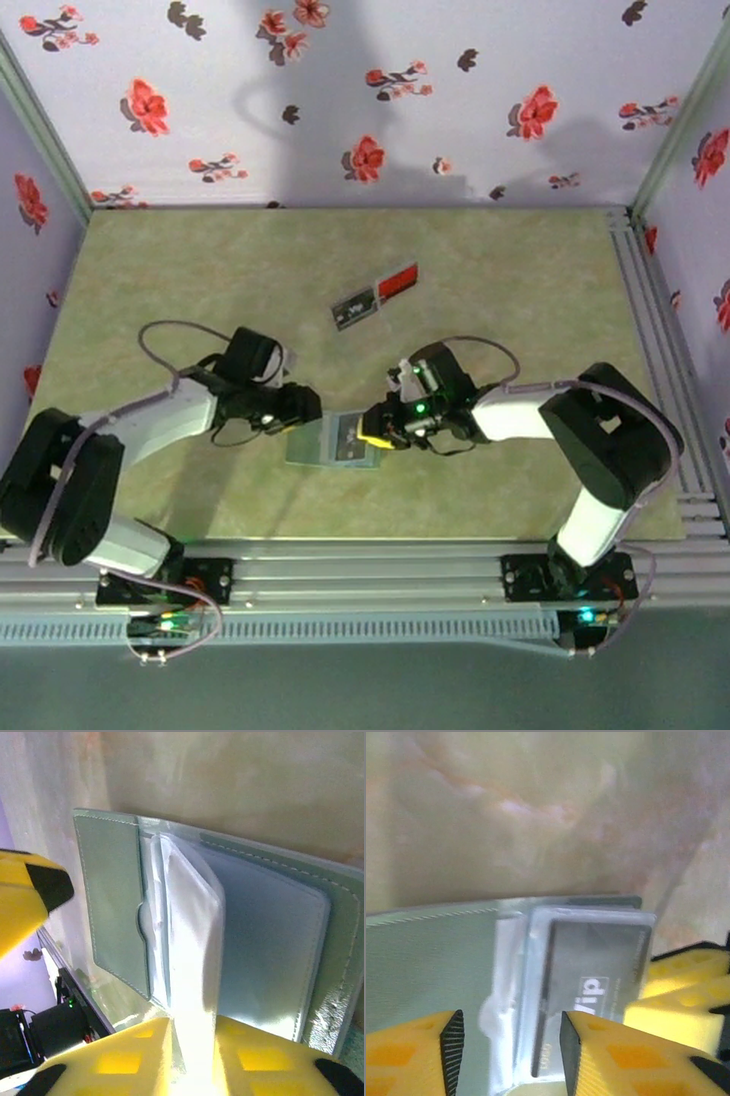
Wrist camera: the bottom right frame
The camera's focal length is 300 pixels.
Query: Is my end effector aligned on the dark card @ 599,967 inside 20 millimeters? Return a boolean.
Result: false
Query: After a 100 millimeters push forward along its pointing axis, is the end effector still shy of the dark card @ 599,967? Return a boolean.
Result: false
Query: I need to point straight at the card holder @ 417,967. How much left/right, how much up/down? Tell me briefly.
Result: Shift it 36 millimeters to the left and 0 millimeters up.
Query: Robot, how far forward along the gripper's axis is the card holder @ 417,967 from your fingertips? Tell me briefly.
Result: 19 millimeters in the pointing direction.
